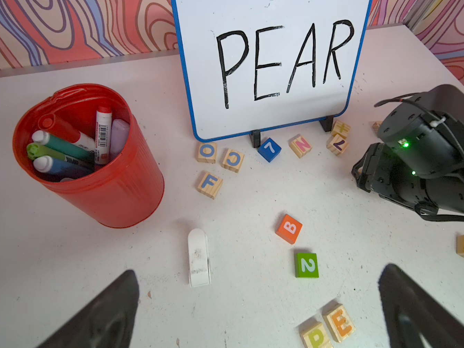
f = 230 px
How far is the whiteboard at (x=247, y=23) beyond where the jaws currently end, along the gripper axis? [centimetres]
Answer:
29.7 cm
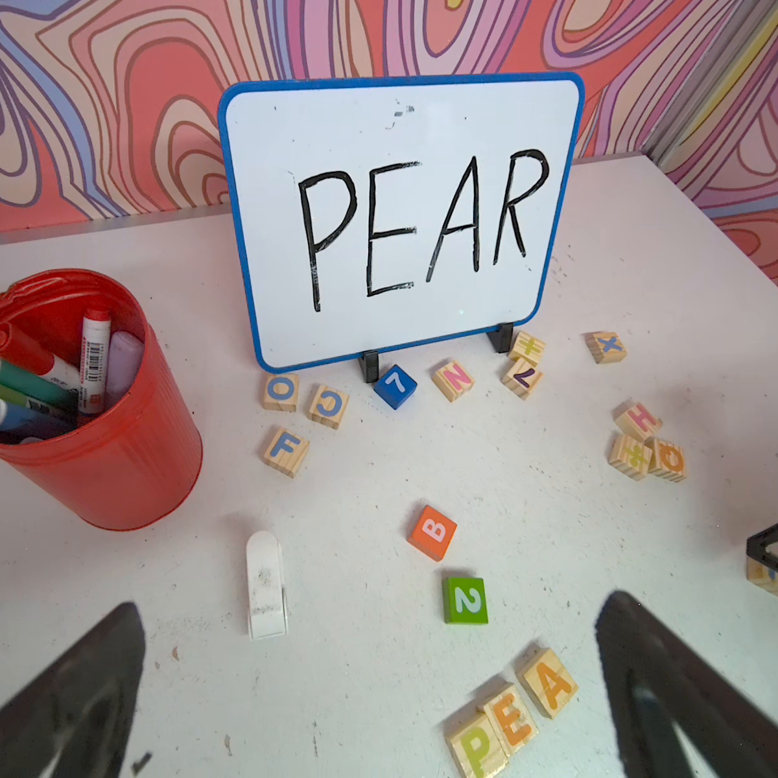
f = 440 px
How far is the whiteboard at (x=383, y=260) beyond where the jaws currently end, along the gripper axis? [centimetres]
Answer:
32.3 cm
